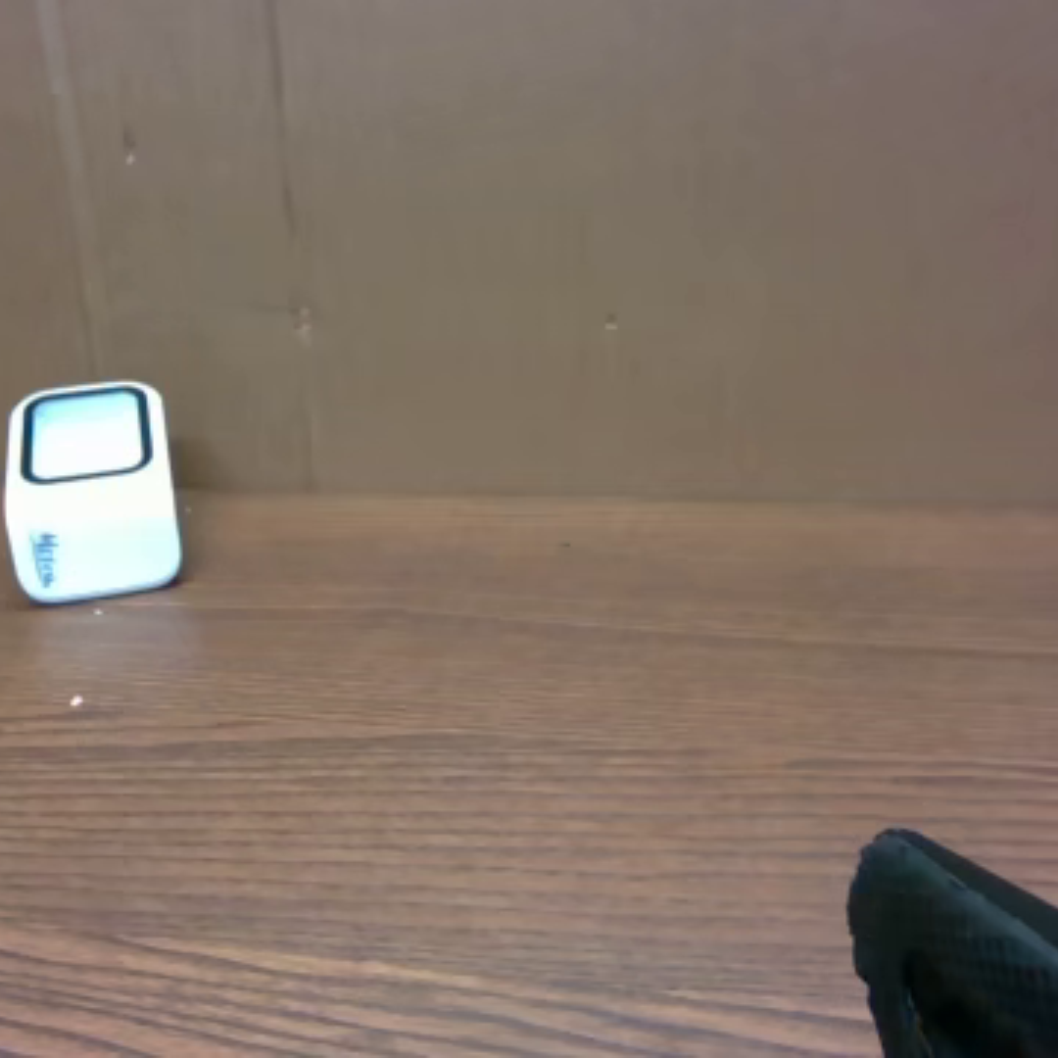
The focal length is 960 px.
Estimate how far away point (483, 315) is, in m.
0.59
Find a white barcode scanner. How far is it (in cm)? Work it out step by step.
Pixel: (95, 545)
Opposite edges: (6, 502), (173, 481)
Size in pixels = sqrt((173 - 6)**2 + (502 - 481)**2) = 168 px
Actual size ~ 8.8 cm
Depth = focal length * actual size / size in pixels = 960 * 8.8 / 168 = 50.3 cm
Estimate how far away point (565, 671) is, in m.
0.45
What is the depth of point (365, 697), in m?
0.43
